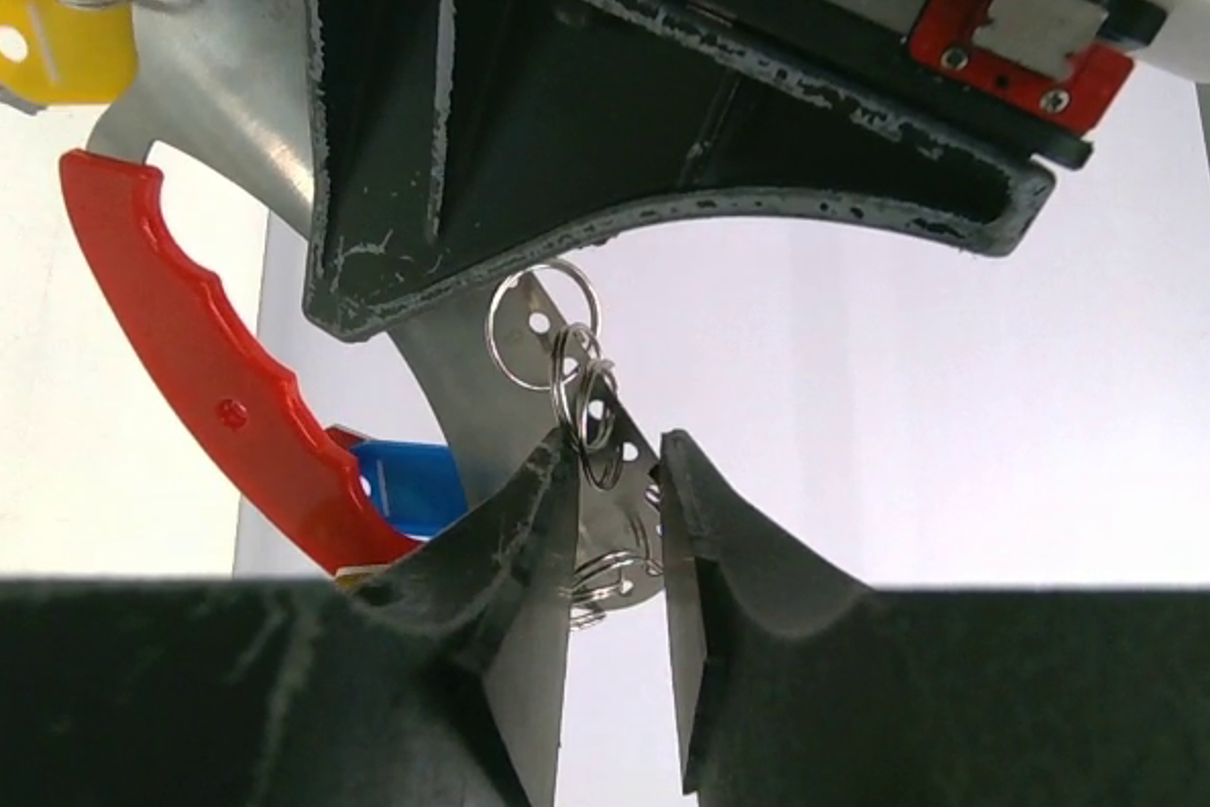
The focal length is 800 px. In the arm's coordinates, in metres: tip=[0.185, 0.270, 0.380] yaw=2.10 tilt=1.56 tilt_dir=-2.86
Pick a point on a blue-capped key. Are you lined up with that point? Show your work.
Blue-capped key: pixel (416, 494)
Going straight down, the gripper lands at: (613, 442)
Offset right in the image: about 0.013 m (measured in the arm's xy plane; from this camera angle, the point appears left of the landing spot)
Offset up in the image: about -0.006 m
Image right, in the arm's axes = (cos(yaw), sin(yaw)) = (cos(2.10), sin(2.10)) = (-0.505, 0.863)
Image up, in the arm's axes = (-sin(yaw), cos(yaw)) = (-0.863, -0.505)
Move = offset right * image right + offset up * image up = 0.013 * (-0.505, 0.863) + (-0.006) * (-0.863, -0.505) = (-0.001, 0.014) m
Target = tip + move = (0.185, 0.270) + (-0.001, 0.014) = (0.184, 0.284) m
Distance to move = sqrt((-0.001)^2 + 0.014^2) = 0.014 m
Lined up (within 0.02 m)? 0.014 < 0.02, so yes
